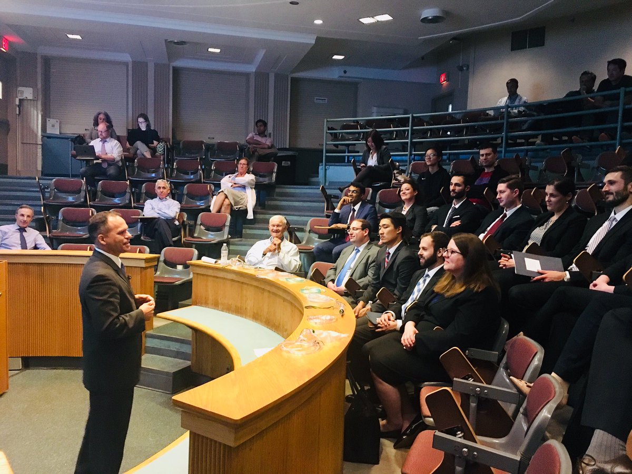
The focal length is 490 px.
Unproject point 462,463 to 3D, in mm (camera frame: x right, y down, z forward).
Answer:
(465, 717, 1546)

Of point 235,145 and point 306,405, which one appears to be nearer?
point 306,405

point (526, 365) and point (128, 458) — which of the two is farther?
point (128, 458)

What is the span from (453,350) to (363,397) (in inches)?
21.9

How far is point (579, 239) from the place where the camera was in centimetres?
326

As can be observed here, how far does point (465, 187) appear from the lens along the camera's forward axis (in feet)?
14.6

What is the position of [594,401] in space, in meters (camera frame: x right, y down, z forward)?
(1.07, 0.63, 1.88)

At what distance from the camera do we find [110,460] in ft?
7.22

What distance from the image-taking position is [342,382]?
77.1 inches

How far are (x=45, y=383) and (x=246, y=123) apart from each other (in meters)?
8.52

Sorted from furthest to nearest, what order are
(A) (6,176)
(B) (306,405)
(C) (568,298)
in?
(A) (6,176), (C) (568,298), (B) (306,405)

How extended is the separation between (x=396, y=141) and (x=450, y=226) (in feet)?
11.6

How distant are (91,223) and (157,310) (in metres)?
2.89

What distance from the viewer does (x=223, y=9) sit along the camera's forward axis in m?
7.71

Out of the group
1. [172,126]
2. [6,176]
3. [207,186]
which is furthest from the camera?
[172,126]

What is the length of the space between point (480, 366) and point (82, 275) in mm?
1974

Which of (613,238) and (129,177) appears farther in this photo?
(129,177)

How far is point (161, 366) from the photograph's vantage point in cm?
385

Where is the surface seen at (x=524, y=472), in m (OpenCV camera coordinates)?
(0.62, 0.69, 1.44)

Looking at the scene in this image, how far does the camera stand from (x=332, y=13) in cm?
774

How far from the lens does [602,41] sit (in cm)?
793

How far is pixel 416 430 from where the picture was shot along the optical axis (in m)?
2.57

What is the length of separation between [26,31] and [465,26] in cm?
801
